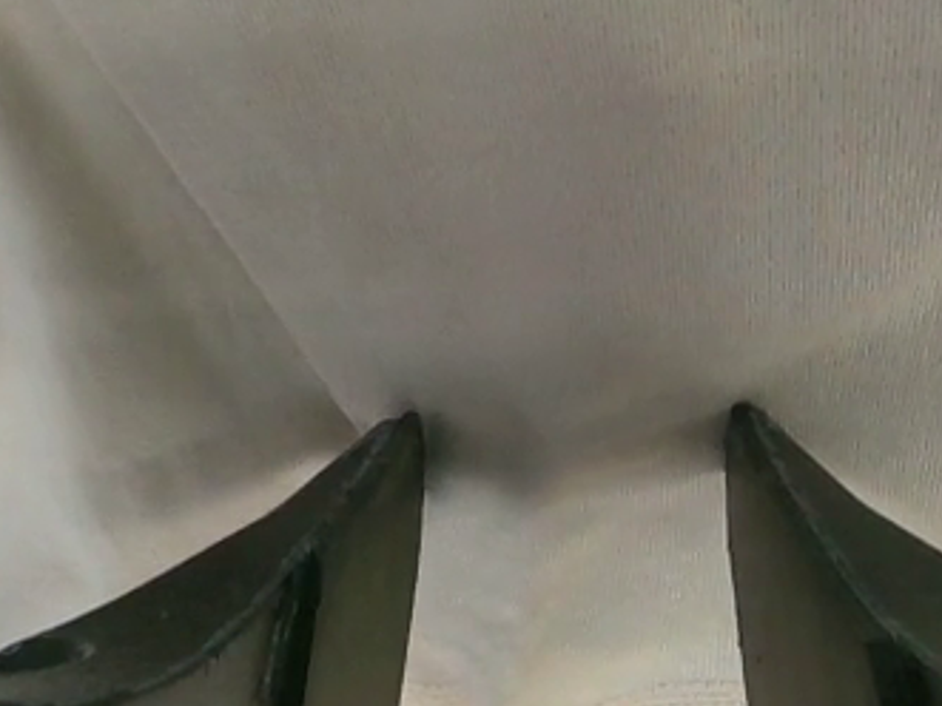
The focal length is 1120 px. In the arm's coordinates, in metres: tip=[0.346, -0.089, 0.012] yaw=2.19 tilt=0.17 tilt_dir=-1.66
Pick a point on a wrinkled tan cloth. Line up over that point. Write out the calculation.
Wrinkled tan cloth: pixel (229, 35)
Spot straight below the gripper: (570, 434)
Offset right in the image ≈ -0.033 m
Offset up in the image ≈ 0.059 m
Image right, in the arm's axes = (cos(yaw), sin(yaw)) = (cos(2.19), sin(2.19)) = (-0.580, 0.814)
Image up, in the arm's axes = (-sin(yaw), cos(yaw)) = (-0.814, -0.580)
Move = offset right × image right + offset up × image up = -0.033 × (-0.580, 0.814) + 0.059 × (-0.814, -0.580) = (-0.029, -0.061) m
Goal = tip + move = (0.346, -0.089) + (-0.029, -0.061) = (0.317, -0.150) m
Distance to move = √((-0.029)² + (-0.061)²) = 0.068 m
Lined up already (within 0.02 m)? 0.068 ≥ 0.02, so no
